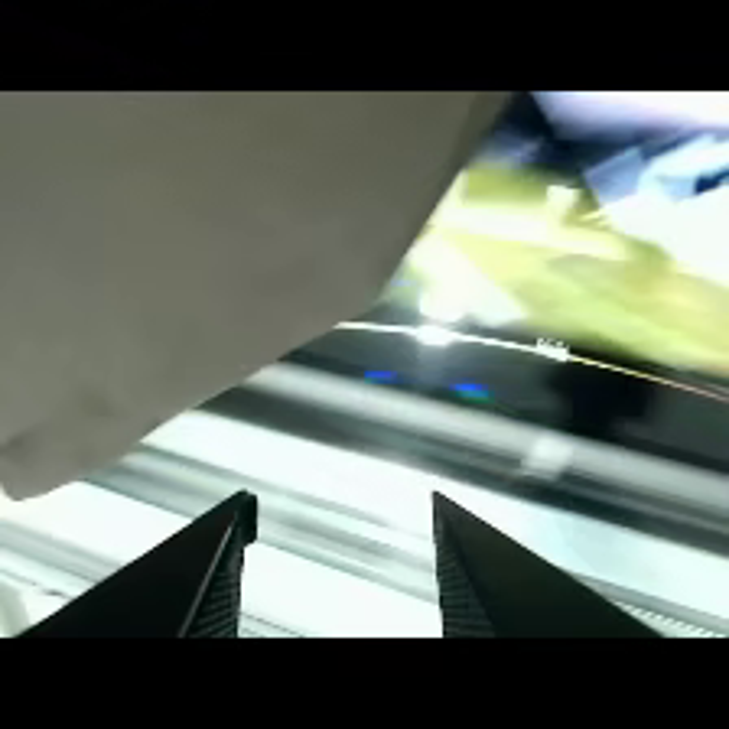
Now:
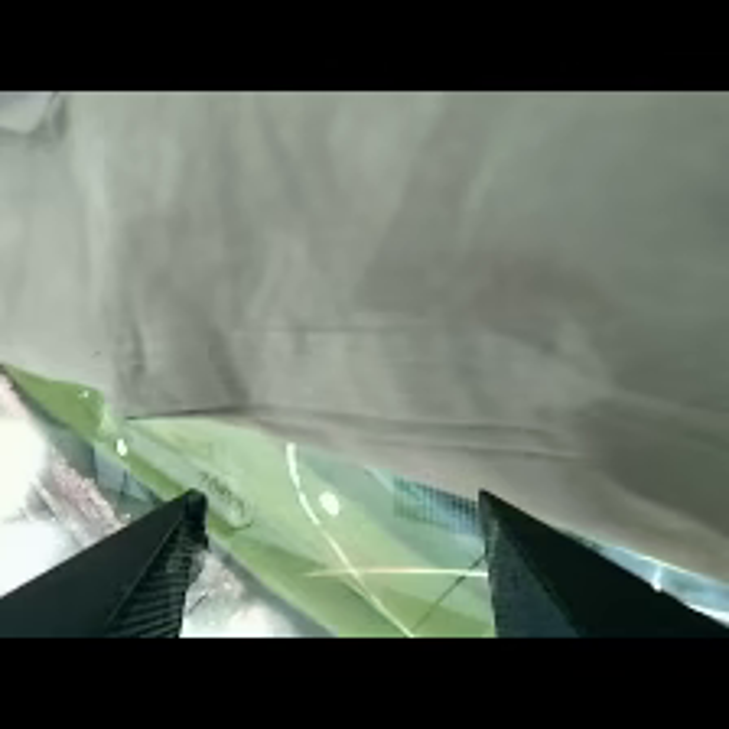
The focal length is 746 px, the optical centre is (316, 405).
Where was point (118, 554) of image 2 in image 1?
on the gripper
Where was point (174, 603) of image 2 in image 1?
on the gripper
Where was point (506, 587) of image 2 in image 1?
on the gripper
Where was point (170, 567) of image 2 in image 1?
on the gripper
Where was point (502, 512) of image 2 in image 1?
on the gripper
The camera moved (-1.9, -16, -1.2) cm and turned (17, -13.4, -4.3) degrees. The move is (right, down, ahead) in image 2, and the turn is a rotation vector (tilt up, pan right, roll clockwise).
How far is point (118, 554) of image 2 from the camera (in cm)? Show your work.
Same point in image 1: it moves with the camera, so can't triangulate
Estimated depth: about 13.0 cm
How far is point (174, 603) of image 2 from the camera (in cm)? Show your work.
Same point in image 1: it moves with the camera, so can't triangulate
Estimated depth: about 14.8 cm
